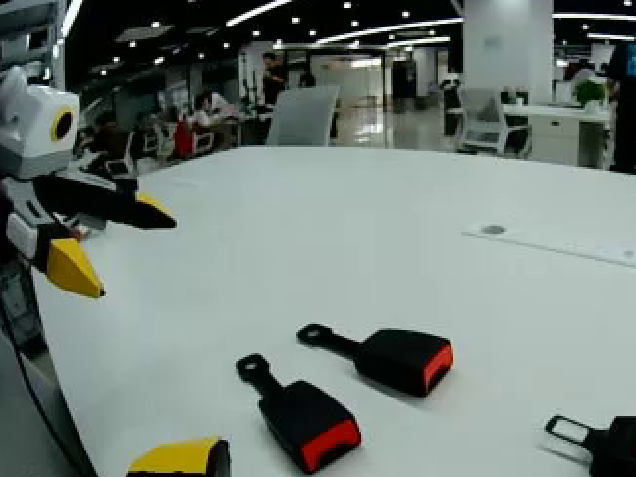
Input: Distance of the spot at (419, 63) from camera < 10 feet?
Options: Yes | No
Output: No
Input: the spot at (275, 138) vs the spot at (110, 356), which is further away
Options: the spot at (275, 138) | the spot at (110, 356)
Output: the spot at (275, 138)
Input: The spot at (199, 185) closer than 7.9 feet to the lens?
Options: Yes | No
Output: Yes
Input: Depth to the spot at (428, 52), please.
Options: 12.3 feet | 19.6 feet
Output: 19.6 feet
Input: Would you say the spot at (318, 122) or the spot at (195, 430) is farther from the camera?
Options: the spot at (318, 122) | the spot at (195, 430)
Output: the spot at (318, 122)
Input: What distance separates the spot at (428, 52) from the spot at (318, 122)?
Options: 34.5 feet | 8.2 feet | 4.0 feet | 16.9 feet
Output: 16.9 feet
